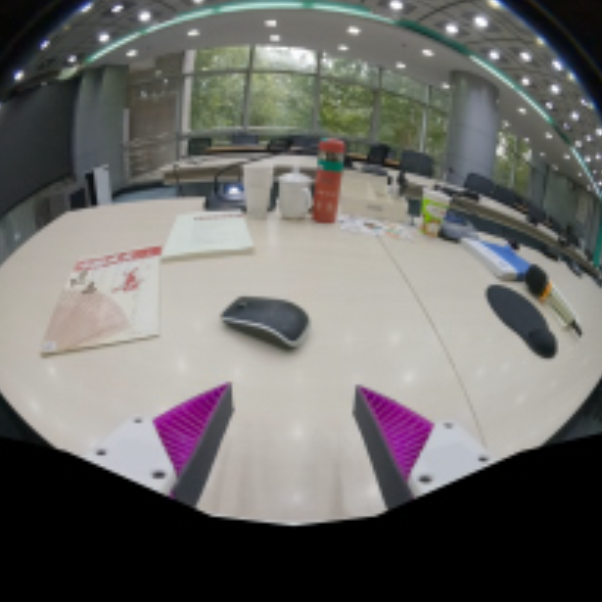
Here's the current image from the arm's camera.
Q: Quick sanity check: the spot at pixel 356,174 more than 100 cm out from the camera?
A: No.
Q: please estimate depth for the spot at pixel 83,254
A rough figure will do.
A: 44 cm.
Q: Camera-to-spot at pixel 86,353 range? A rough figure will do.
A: 24 cm.
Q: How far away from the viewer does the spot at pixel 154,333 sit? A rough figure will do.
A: 29 cm.
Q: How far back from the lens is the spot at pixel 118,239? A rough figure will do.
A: 51 cm.
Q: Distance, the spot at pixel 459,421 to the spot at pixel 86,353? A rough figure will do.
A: 46 cm.
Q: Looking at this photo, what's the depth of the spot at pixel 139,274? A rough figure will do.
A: 39 cm.
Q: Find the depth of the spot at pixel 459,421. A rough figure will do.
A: 22 cm.
